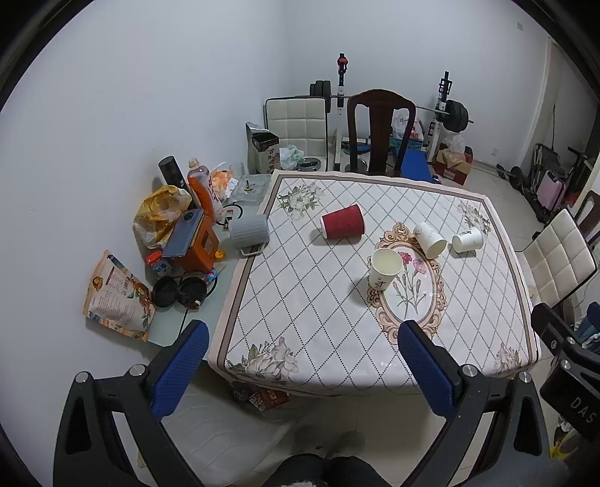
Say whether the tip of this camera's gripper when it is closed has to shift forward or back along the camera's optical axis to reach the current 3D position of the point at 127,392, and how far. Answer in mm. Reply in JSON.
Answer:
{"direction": "back", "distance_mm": 80}

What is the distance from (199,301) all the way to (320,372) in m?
0.344

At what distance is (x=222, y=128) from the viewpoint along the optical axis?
878 millimetres

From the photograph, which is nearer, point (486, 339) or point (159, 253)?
point (486, 339)

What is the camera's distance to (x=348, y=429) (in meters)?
0.858

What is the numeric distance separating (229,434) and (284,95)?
225.0 cm

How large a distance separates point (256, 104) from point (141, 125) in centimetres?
92.4

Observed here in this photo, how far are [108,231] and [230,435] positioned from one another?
0.614 meters

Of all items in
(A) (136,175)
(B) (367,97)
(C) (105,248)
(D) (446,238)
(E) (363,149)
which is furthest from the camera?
(E) (363,149)

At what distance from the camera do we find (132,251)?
499 mm

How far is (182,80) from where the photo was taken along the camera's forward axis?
1.731 ft

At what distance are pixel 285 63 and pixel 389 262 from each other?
2024 mm

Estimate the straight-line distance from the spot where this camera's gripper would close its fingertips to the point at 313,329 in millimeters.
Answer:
386

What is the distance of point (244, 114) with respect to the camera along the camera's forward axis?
41.37 inches

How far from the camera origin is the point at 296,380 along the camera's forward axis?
1.404 ft

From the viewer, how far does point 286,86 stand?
5.527 feet

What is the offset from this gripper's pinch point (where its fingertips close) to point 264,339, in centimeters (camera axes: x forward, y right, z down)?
(35.3, -8.3, 15.7)

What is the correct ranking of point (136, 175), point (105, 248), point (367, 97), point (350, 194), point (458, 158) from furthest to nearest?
point (458, 158), point (367, 97), point (350, 194), point (136, 175), point (105, 248)

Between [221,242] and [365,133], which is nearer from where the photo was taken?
[221,242]

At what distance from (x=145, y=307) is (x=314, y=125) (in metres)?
1.383

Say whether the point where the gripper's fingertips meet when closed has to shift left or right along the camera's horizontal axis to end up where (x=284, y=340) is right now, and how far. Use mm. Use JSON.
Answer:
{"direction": "left", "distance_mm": 37}

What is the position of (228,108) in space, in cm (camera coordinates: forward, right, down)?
(87.0, -33.8, -67.2)

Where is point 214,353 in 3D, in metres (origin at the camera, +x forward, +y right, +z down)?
(0.463, -0.198, 0.227)

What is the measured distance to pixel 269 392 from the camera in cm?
65.0

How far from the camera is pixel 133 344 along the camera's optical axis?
1.608 ft

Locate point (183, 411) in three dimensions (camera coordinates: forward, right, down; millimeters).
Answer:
(454, -318, 429)
